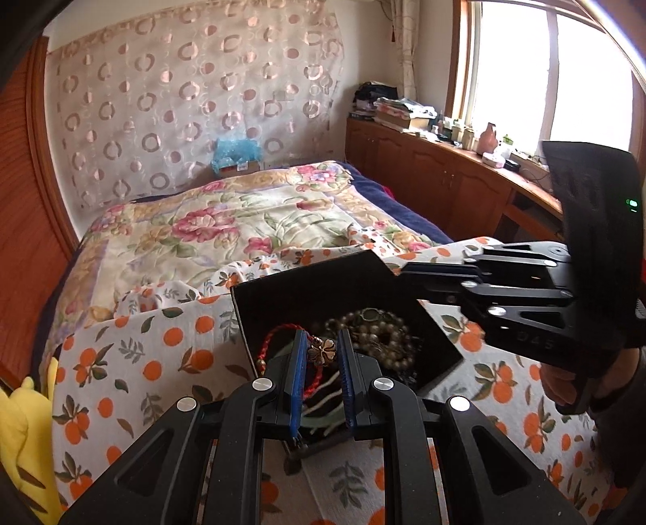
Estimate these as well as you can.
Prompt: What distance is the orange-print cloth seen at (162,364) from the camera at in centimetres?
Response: 18.0

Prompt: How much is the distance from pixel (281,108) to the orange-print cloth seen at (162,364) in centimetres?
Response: 197.3

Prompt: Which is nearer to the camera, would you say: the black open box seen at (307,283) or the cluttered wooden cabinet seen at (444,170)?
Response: black open box

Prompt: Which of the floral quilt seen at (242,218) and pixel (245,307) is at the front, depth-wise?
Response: pixel (245,307)

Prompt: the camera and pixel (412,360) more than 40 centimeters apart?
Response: nope

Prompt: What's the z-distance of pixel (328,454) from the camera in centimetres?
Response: 14.3

